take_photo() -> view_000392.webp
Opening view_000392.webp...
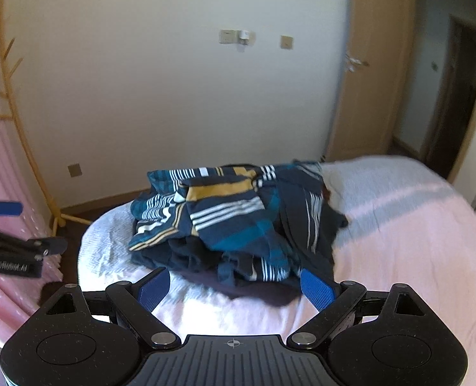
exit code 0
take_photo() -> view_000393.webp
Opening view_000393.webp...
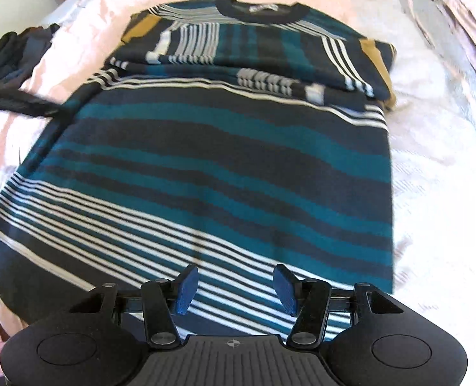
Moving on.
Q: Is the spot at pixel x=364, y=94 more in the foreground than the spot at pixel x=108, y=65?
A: Yes
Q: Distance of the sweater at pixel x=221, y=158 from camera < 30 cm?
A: Yes
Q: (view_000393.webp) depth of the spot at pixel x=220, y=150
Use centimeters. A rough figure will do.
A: About 23 cm
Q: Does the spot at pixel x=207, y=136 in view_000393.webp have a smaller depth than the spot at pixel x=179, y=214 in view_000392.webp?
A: Yes
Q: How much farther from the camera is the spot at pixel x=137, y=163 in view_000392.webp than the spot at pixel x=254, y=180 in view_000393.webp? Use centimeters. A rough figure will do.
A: 138 cm
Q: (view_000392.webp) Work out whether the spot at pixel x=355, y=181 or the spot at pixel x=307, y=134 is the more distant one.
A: The spot at pixel x=307, y=134
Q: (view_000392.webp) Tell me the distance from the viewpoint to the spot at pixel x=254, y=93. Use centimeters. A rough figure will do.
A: About 155 cm
